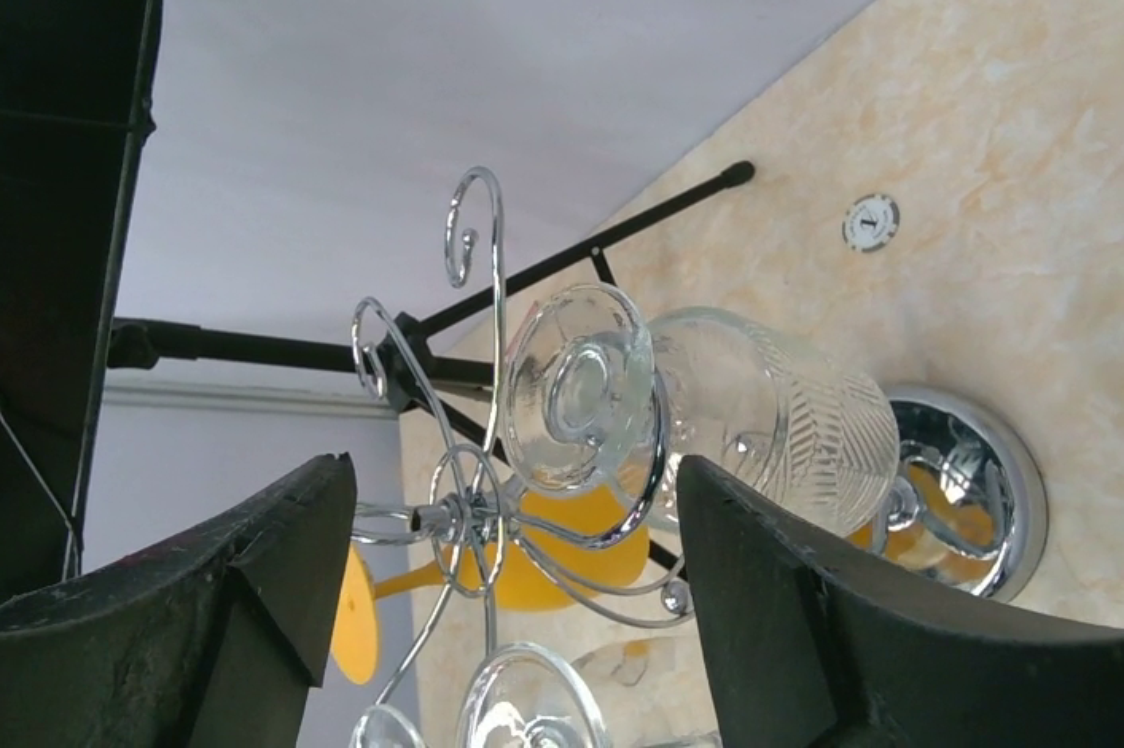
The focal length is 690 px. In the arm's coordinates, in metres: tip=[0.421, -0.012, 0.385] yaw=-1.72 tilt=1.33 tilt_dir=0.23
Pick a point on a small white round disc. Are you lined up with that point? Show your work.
Small white round disc: pixel (873, 215)
Going straight down, the gripper lands at: (1120, 513)
Offset right in the picture ~ -0.100 m
Offset up in the picture ~ 0.205 m
Picture right, in the arm's axes = (cos(yaw), sin(yaw)) = (cos(-1.72), sin(-1.72)) = (-0.149, -0.989)
Picture up, in the arm's axes = (-sin(yaw), cos(yaw)) = (0.989, -0.149)
Move = offset right * picture right + offset up * picture up = -0.100 * (-0.149, -0.989) + 0.205 * (0.989, -0.149) = (0.218, 0.068) m
New position = tip + move = (0.421, -0.012) + (0.218, 0.068) = (0.639, 0.056) m
Distance to move = sqrt(0.218**2 + 0.068**2) = 0.228 m
Lined up (within 0.02 m)? 0.228 >= 0.02, so no
